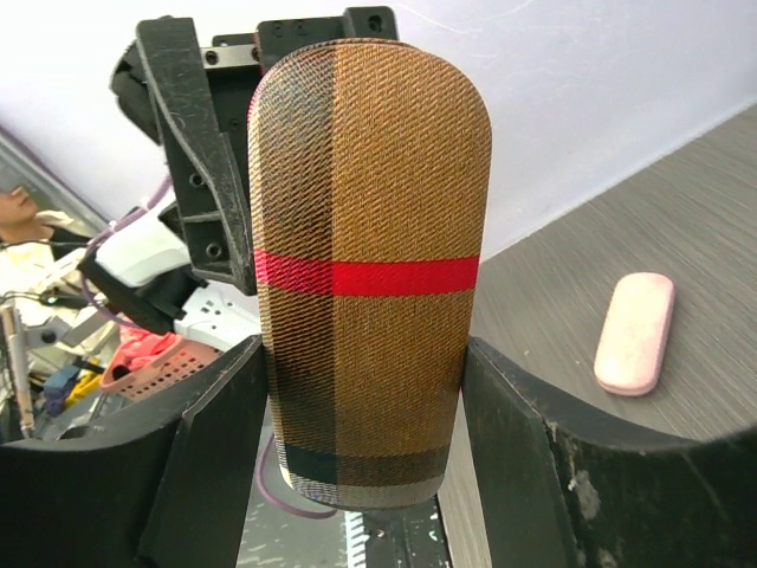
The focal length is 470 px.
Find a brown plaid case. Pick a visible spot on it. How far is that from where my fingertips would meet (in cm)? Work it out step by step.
Where the fingertips would meet: pixel (365, 345), depth ≈ 14.9 cm
Brown plaid case: pixel (371, 133), depth ≈ 10.7 cm
Ahead = object depth - fingertip depth = 10.7 - 14.9 = -4.2 cm
Right of the fingertips ≈ 0.2 cm
Down from the fingertips ≈ -5.4 cm
Total distance = √(ahead² + right² + down²) = √((-4.2)² + 0.2² + (-5.4)²) = 6.8 cm
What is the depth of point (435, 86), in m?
0.107
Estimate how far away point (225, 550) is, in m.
0.103
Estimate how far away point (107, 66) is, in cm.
61.4
